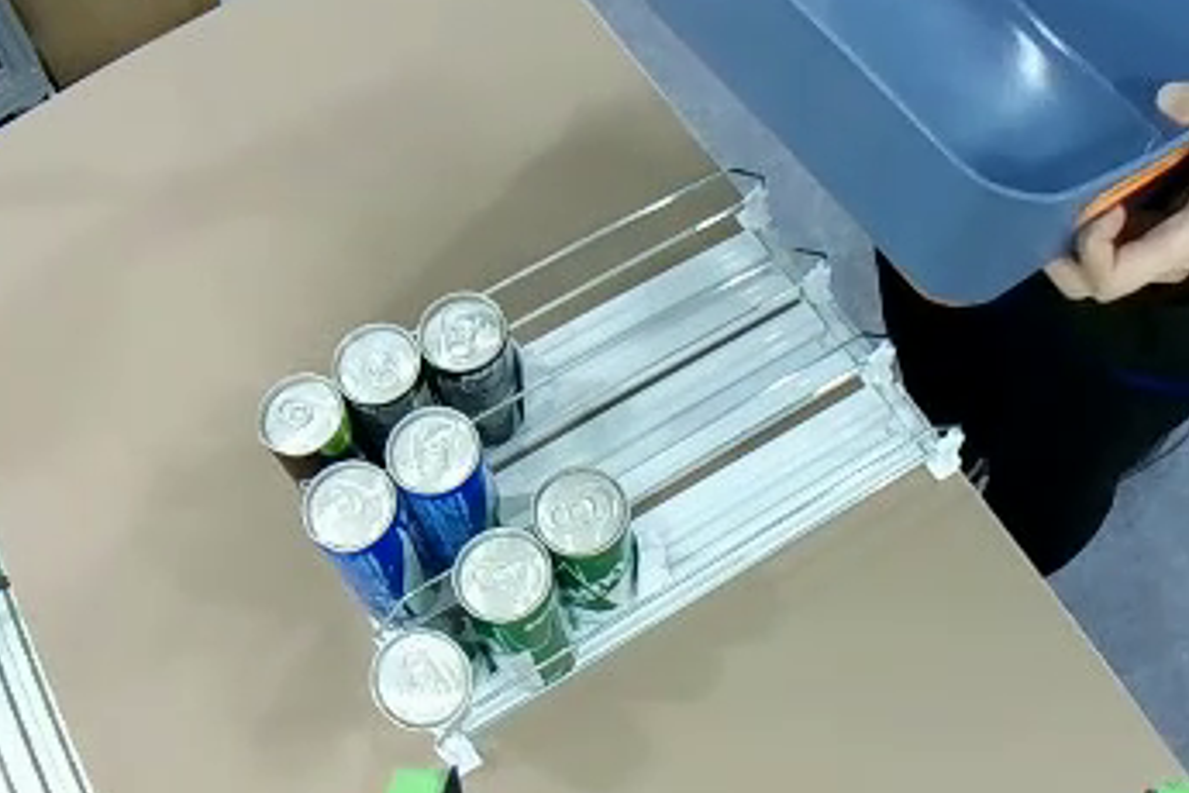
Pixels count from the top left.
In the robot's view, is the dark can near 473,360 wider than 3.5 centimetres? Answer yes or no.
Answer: yes
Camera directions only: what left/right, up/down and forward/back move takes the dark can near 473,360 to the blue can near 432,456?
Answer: left: 1.1 centimetres, then down: 5.5 centimetres, then back: 4.5 centimetres
